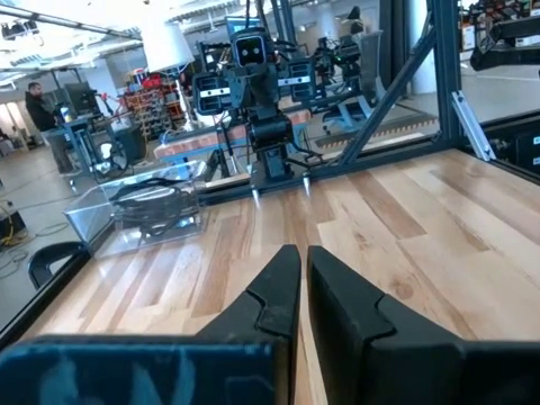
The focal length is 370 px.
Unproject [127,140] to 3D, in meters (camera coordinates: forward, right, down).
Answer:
(4.487, -1.754, -0.768)

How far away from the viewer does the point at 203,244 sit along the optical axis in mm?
607

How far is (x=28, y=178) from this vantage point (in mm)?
4405

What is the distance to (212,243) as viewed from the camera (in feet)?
1.977

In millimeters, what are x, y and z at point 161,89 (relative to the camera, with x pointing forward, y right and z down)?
(4392, -1308, -1361)

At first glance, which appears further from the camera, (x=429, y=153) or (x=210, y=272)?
(x=429, y=153)

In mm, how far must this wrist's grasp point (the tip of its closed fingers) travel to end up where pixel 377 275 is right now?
329

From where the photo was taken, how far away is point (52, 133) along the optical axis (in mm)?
4342

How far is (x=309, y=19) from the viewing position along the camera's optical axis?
151.39 inches

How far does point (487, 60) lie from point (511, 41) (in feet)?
0.193

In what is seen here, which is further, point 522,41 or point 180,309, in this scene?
point 522,41

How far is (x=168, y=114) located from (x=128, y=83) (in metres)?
0.564

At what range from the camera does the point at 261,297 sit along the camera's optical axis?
73 millimetres

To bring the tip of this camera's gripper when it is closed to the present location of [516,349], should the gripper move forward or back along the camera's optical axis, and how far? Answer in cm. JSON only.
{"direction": "back", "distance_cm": 7.5}

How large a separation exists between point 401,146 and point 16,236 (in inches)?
164.90

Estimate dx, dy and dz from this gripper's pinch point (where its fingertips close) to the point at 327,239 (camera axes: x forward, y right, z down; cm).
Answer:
(40.8, 7.2, 3.2)

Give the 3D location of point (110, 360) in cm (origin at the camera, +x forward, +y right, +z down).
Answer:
(3.4, -1.5, 1.5)

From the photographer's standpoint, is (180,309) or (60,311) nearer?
(180,309)

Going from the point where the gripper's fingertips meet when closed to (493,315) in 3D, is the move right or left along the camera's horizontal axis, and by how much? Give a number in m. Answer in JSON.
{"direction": "right", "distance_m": 0.186}

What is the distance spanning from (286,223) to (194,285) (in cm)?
18.5

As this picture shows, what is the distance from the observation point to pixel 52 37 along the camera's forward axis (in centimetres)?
413.5

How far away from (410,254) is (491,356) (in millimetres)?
425

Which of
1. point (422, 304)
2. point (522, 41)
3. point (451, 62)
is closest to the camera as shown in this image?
point (422, 304)

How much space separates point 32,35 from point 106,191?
4529 millimetres

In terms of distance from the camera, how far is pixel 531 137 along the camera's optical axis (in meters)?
0.710

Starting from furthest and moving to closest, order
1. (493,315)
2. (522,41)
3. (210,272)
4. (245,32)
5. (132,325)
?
1. (522,41)
2. (245,32)
3. (210,272)
4. (132,325)
5. (493,315)

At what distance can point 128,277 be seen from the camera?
56.5 centimetres
